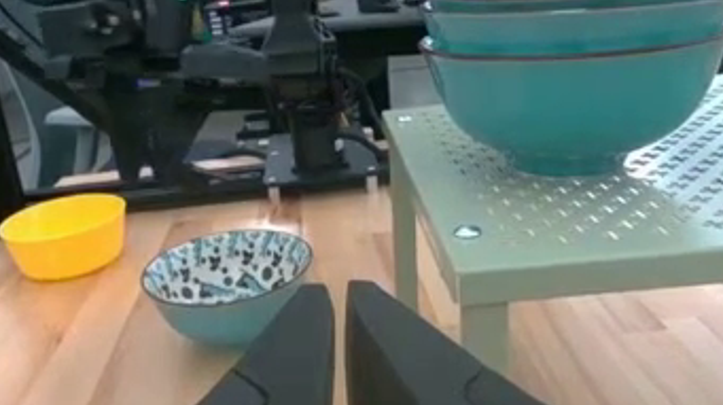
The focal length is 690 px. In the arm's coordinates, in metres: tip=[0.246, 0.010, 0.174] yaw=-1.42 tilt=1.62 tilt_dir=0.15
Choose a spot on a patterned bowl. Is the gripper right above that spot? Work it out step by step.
Patterned bowl: pixel (221, 283)
Going straight down, the gripper lands: below the image
Offset right in the image ≈ -0.072 m
Offset up in the image ≈ 0.378 m
Image right, in the arm's axes = (cos(yaw), sin(yaw)) = (cos(-1.42), sin(-1.42)) = (0.150, -0.989)
Image up, in the arm's axes = (-sin(yaw), cos(yaw)) = (0.989, 0.150)
Move = offset right × image right + offset up × image up = -0.072 × (0.150, -0.989) + 0.378 × (0.989, 0.150) = (0.363, 0.128) m
Target = tip + move = (0.246, 0.010) + (0.363, 0.128) = (0.609, 0.138) m
Length of the move = √(0.363² + 0.128²) = 0.385 m
Lined up (within 0.02 m)? 0.385 ≥ 0.02, so no
